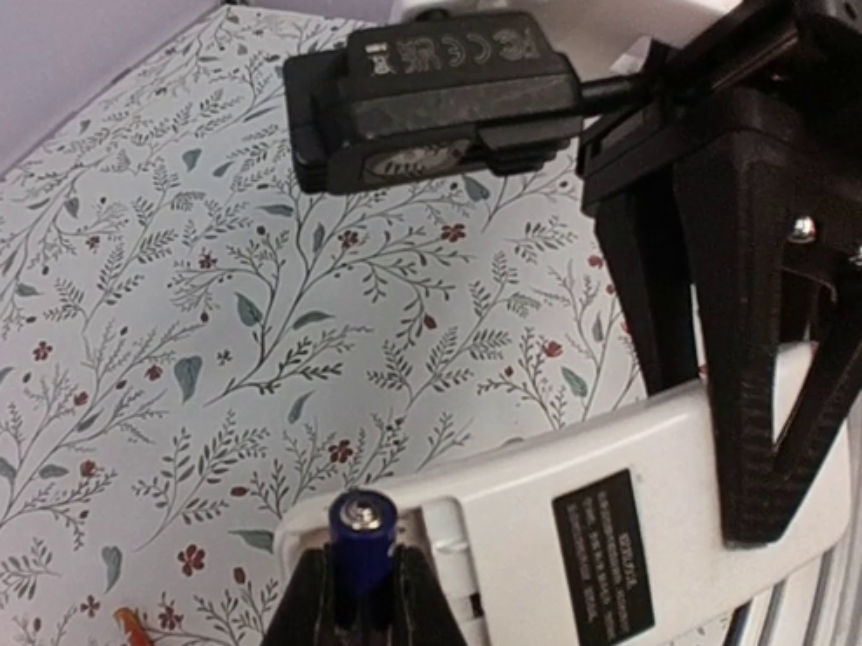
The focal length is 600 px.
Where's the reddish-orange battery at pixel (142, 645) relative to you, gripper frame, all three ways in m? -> Approximately 0.12 m to the left, 0.20 m down and 0.09 m forward.
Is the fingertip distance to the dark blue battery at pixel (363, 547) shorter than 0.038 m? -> yes
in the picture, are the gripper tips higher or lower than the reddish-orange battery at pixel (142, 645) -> In the picture, the gripper tips appear higher than the reddish-orange battery at pixel (142, 645).
